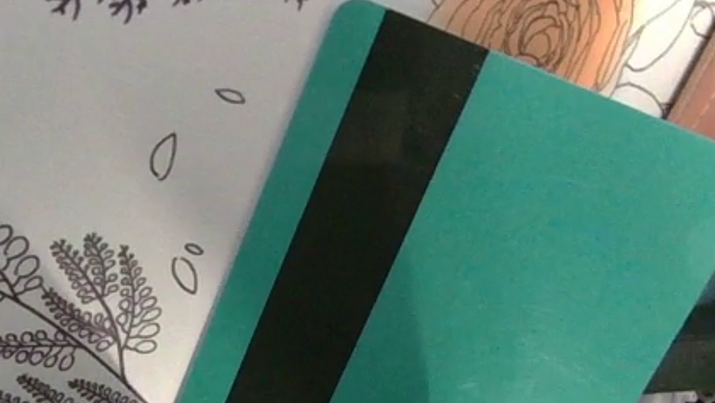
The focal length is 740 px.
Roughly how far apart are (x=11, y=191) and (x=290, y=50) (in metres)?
0.033

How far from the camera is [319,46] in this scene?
0.084 metres

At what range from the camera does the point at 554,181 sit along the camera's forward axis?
93mm

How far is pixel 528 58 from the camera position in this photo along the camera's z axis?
10.6cm

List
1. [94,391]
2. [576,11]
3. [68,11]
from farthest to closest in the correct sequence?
[576,11] → [94,391] → [68,11]

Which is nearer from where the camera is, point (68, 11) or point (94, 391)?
point (68, 11)

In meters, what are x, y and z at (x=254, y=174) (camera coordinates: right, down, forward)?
(-0.012, -0.003, 0.086)

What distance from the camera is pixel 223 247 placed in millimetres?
88

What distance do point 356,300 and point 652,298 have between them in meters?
0.038

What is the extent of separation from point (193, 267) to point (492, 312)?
38 millimetres

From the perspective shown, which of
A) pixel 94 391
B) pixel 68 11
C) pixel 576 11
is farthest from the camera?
pixel 576 11

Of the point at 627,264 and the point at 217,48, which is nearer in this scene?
the point at 217,48

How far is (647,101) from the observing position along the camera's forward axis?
12.8cm

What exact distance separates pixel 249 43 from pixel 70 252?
0.029 m

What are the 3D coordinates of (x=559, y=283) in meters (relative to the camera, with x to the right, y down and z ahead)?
(0.025, 0.010, 0.097)

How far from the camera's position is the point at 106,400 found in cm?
8.7

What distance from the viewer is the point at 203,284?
3.48 inches

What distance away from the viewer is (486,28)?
0.098m

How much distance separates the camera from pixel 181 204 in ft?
0.267

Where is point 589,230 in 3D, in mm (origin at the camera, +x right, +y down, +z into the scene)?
(28, 4, 95)

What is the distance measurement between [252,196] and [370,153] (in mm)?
15
